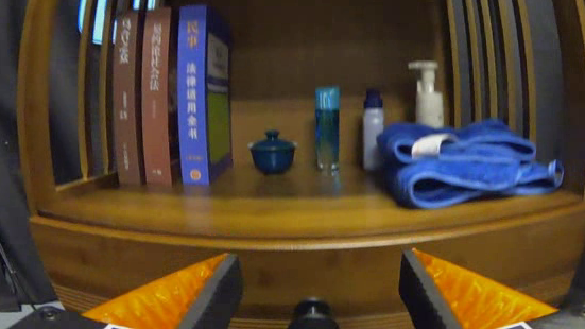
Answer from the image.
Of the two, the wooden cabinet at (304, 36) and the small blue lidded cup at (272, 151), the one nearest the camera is the small blue lidded cup.
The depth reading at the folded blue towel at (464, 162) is 11.7 in.
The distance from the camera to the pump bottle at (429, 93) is 18.9 in.
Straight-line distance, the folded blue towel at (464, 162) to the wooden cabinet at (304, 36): 15.5 in.
